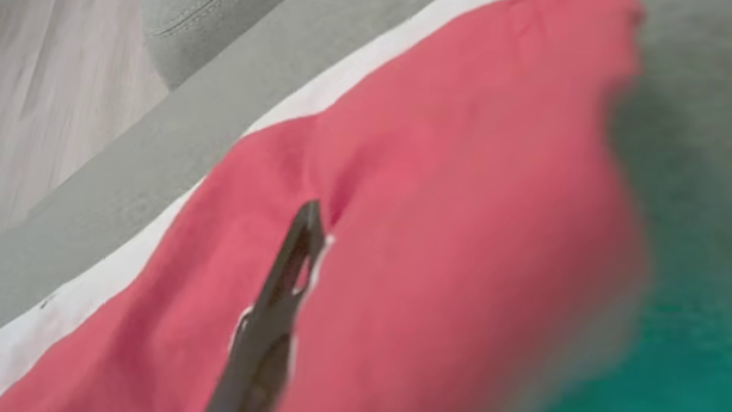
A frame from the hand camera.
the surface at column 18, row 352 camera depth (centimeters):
17.1
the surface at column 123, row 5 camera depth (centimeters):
150.4
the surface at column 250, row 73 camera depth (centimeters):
23.2
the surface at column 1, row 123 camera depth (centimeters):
167.9
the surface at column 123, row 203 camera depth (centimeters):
24.1
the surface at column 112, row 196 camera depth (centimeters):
25.5
